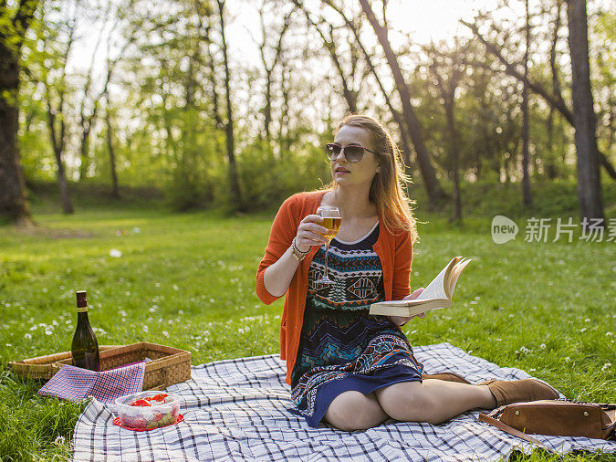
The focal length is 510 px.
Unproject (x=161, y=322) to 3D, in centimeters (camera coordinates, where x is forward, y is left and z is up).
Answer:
(590, 167, -105)

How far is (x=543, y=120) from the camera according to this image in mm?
24319

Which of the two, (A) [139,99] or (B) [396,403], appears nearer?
(B) [396,403]

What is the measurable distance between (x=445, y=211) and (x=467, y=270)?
8.15 meters

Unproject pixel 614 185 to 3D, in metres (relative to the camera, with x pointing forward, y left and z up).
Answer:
(17.58, -10.87, 1.60)

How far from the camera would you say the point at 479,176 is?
2487cm

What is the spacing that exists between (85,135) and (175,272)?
77.5 feet

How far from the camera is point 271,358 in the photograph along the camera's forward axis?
4.55m

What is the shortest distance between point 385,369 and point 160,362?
1684 mm

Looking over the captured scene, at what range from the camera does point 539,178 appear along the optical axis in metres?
20.9

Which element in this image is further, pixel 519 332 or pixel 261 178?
pixel 261 178

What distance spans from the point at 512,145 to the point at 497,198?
557 cm

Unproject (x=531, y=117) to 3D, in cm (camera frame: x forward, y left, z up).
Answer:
(2403, -1077, 547)

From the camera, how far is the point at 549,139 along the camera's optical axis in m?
22.8

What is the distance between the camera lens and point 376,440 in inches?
109

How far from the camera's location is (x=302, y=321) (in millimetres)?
3352

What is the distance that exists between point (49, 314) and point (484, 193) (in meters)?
16.7

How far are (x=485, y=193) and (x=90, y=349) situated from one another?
705 inches

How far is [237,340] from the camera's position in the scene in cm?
523

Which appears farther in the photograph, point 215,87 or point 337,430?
point 215,87

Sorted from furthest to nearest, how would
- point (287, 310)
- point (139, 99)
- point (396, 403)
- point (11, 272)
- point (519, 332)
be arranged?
1. point (139, 99)
2. point (11, 272)
3. point (519, 332)
4. point (287, 310)
5. point (396, 403)

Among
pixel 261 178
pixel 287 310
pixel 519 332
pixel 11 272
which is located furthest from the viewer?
pixel 261 178

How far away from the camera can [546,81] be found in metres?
22.9
